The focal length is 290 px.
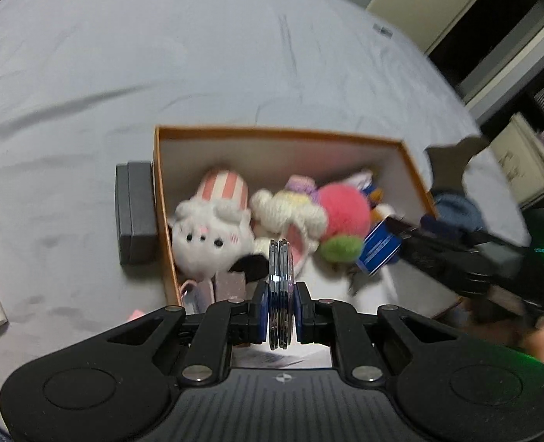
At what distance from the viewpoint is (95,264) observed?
25.4cm

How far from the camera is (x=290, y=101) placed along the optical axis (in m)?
0.48

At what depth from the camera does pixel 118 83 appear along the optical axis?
1.177 feet

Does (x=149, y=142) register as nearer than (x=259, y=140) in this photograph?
No

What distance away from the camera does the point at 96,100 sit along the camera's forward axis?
332 millimetres

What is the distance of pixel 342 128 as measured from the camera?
1.655 ft

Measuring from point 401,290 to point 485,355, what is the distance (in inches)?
13.51

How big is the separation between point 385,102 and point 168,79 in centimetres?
50.7

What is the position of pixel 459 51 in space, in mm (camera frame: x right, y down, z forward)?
(1950, -1787, 2160)

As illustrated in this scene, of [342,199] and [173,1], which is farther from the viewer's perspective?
[173,1]

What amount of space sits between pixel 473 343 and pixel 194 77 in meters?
0.49

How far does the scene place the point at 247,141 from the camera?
0.27m

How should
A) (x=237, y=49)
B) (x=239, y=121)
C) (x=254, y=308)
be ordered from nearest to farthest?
(x=254, y=308), (x=239, y=121), (x=237, y=49)

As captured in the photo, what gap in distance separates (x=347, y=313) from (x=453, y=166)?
618 mm

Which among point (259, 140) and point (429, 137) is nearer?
point (259, 140)

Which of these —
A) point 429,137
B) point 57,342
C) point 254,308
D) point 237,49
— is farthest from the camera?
point 429,137

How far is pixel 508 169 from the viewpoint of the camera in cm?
150.8

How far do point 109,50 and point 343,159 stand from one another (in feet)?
1.43

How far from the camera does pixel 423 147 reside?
0.61 meters

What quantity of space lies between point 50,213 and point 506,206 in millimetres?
1117

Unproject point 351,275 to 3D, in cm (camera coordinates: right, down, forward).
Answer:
(10.4, 7.2, 36.4)

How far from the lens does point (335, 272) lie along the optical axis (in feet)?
1.17

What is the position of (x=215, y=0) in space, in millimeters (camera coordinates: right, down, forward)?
(-155, -575, 585)
